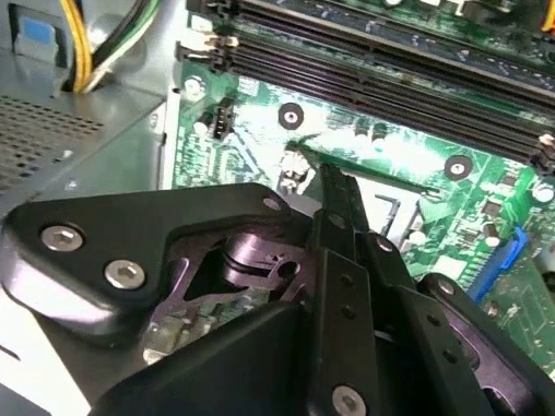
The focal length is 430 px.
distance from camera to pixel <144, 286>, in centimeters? ~7.1 cm
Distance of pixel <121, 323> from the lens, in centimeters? ~6.7 cm
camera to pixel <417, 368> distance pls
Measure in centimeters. ~8.0 cm
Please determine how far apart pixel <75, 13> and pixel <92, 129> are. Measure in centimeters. ~4.0 cm
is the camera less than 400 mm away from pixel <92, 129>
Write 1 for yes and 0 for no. 1
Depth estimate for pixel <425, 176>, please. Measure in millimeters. ~189 mm
